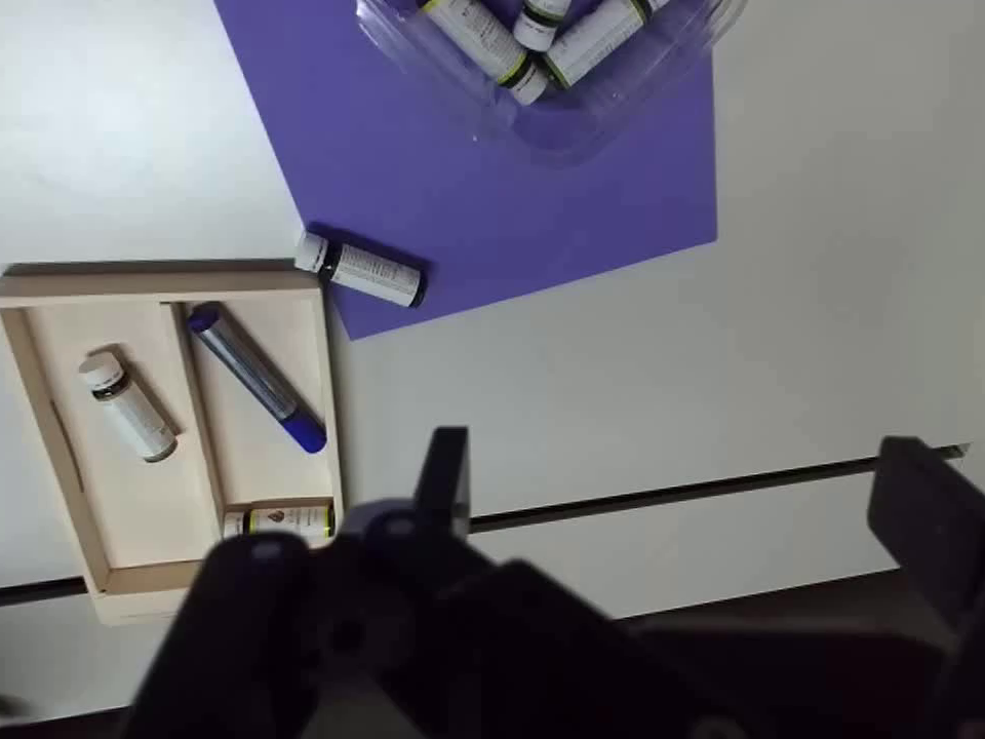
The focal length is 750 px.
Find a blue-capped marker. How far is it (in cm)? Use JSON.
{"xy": [255, 375], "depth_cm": 49.4}
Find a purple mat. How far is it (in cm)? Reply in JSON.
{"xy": [510, 226], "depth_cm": 48.1}
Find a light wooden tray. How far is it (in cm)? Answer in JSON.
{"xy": [150, 281], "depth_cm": 44.3}
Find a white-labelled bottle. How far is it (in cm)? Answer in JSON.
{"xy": [376, 274], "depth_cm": 45.7}
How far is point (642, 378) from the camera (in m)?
0.580
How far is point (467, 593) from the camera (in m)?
0.093
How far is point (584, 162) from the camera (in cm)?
46.6
